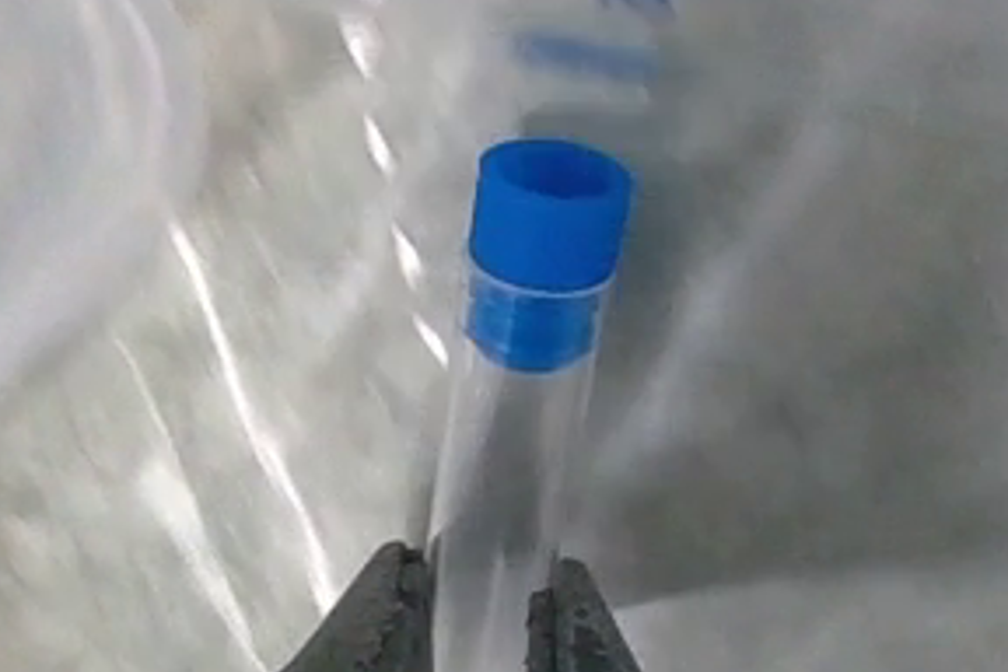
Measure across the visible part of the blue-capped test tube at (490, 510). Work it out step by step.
Real size ≈ 1.3 cm
Endpoints: (435, 501), (563, 522)
Size in pixels = √((563 − 435)² + (522 − 501)²) = 130 px
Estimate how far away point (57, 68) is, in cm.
13.5
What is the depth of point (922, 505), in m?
0.140
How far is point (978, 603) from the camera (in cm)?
14.4
